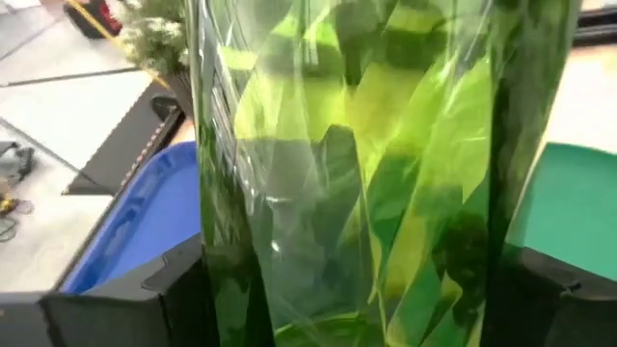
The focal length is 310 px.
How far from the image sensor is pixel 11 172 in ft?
6.961

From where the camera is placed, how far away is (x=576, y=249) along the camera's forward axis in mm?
286

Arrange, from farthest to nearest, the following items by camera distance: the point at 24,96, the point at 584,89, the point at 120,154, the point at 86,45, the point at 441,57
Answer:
the point at 86,45, the point at 24,96, the point at 120,154, the point at 584,89, the point at 441,57

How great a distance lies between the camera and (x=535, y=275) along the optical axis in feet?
0.209

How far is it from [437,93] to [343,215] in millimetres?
31

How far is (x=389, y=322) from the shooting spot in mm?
73

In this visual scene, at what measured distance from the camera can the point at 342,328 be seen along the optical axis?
7.3 centimetres

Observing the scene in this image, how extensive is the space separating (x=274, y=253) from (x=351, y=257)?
0.017 metres

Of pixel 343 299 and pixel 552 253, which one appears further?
pixel 552 253

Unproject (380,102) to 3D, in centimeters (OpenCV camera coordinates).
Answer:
(1.4, -1.5, 6.2)

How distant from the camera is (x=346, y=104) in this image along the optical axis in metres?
0.062

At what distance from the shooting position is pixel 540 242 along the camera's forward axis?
0.297 meters

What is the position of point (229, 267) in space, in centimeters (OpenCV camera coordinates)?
(-1.9, 2.1, 7.3)

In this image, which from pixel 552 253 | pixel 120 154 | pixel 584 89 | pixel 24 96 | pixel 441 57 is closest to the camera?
pixel 441 57

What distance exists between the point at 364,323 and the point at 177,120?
58.1 cm

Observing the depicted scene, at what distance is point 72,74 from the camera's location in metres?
3.153

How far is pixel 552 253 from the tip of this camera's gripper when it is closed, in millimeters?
285

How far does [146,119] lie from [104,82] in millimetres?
1057

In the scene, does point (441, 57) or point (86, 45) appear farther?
point (86, 45)

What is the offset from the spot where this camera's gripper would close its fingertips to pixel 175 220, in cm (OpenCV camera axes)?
(-19.7, 4.2, 32.1)

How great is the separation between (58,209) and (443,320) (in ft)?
7.535

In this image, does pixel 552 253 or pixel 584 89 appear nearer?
pixel 552 253

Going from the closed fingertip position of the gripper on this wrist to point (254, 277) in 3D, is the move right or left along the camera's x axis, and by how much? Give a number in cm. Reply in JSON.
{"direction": "left", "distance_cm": 2.3}

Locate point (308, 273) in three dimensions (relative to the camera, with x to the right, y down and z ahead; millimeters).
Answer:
(-1, 22, 70)

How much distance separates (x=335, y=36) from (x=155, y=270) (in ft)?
0.198

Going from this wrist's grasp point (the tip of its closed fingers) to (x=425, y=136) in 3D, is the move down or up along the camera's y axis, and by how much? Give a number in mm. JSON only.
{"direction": "up", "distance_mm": 27}

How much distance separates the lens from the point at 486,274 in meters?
0.071
